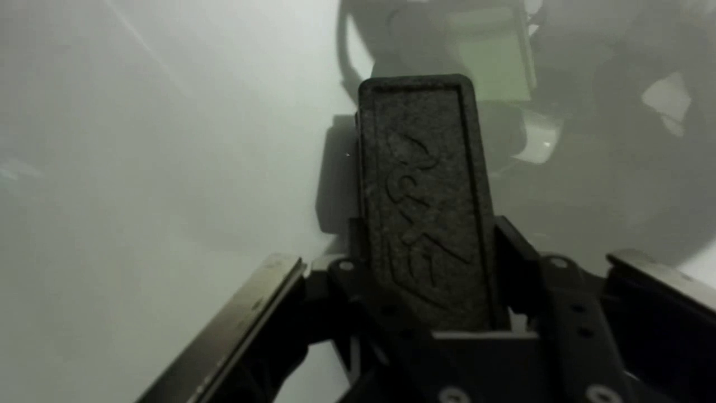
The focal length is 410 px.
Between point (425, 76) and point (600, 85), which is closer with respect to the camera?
point (425, 76)

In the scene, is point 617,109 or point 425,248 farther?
point 617,109

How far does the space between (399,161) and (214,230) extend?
104 millimetres

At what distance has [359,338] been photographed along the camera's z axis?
99 mm

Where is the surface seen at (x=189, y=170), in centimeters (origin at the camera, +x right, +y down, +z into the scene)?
(-8.7, -1.6, 21.4)

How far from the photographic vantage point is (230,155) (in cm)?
21.4

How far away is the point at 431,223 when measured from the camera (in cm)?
15.1

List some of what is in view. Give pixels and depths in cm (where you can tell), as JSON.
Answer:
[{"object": "black whiteboard eraser", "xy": [422, 195], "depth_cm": 15.5}, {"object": "glossy whiteboard", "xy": [140, 224]}]

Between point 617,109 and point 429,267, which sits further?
point 617,109

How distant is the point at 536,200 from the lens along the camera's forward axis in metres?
0.202

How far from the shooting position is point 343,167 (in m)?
0.209

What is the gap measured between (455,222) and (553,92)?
0.111m

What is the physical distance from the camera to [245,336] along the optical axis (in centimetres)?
9.1

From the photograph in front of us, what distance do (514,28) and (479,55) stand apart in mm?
25

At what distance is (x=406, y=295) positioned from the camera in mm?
143

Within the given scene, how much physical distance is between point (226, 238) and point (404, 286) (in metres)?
0.102

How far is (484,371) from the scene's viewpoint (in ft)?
0.279

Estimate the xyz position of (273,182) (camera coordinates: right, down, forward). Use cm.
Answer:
(-4.3, -1.0, 21.0)
